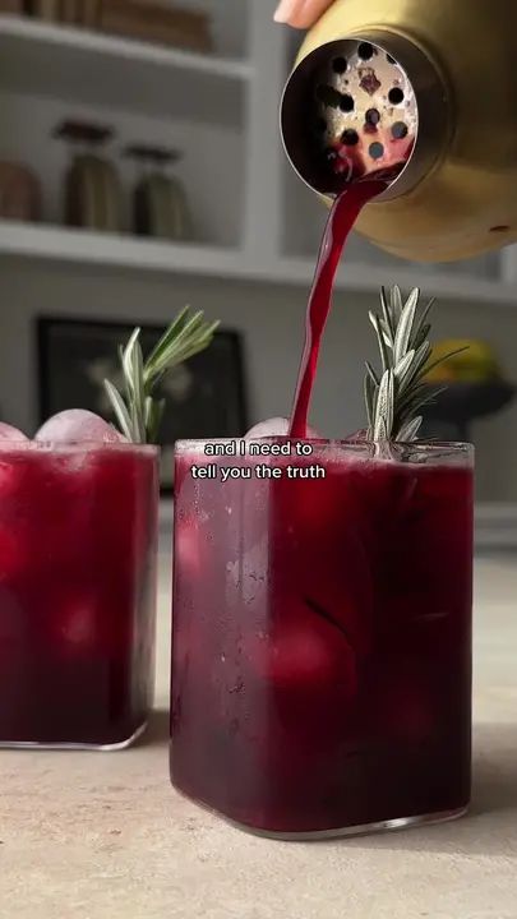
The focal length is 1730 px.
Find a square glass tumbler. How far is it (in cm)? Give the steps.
Pixel: (324, 637)
Endpoints: (317, 836), (332, 446)
Size in pixels = √((332 - 317)² + (836 - 446)²) = 390 px
Actual size ≈ 10.0 cm
Distance = focal length × actual size / size in pixels = 1730 × 10.0 / 390 = 44.4 cm
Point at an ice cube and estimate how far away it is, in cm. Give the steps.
Pixel: (305, 654)
Endpoints: (257, 637), (355, 677)
Size in pixels = √((355 - 257)² + (677 - 637)²) = 106 px
Actual size ≈ 2.7 cm
Distance = focal length × actual size / size in pixels = 1730 × 2.7 / 106 = 44.1 cm
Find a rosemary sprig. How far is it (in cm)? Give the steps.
Pixel: (400, 369)
Endpoints: (393, 440), (415, 287)
Size in pixels = √((415 - 393)² + (440 - 287)²) = 155 px
Actual size ≈ 4.2 cm
Distance = focal length × actual size / size in pixels = 1730 × 4.2 / 155 = 46.9 cm
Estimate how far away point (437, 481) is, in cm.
45.4
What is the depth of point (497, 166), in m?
0.506
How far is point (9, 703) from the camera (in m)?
0.515
